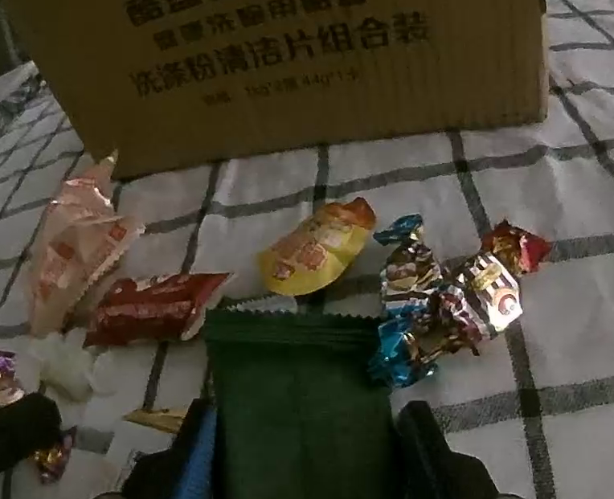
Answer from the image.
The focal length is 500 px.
Where along the depth axis is the point at (403, 118), counting from the camera? Depth: 20.6 centimeters.
What's the distance to the point at (86, 194) from the camera position? Roughly 20.0 centimeters from the viewpoint.
What is the depth value of the point at (136, 259)? Roughly 21.1 centimeters.
The point at (338, 56) — depth? Roughly 18.9 centimeters from the viewpoint.
